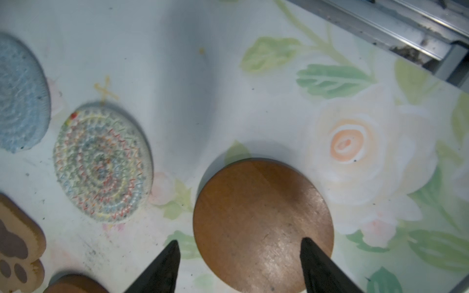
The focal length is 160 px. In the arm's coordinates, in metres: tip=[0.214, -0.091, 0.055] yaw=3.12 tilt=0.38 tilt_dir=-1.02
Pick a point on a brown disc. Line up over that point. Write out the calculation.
Brown disc: pixel (261, 208)
Where the gripper would land: (246, 214)
Offset right in the image ≈ 0.011 m
Offset up in the image ≈ 0.006 m
Image right, in the arm's axes = (cos(yaw), sin(yaw)) = (cos(3.12), sin(3.12)) = (-1.000, 0.022)
Image up, in the arm's axes = (-sin(yaw), cos(yaw)) = (-0.022, -1.000)
Move = offset right × image right + offset up × image up = 0.011 × (-1.000, 0.022) + 0.006 × (-0.022, -1.000) = (-0.011, -0.006) m
Target = tip + move = (0.214, -0.091) + (-0.011, -0.006) = (0.203, -0.097) m
Length of the move = √((-0.011)² + (-0.006)²) = 0.013 m
Lined up before moving (within 0.02 m)? 0.013 < 0.02, so yes
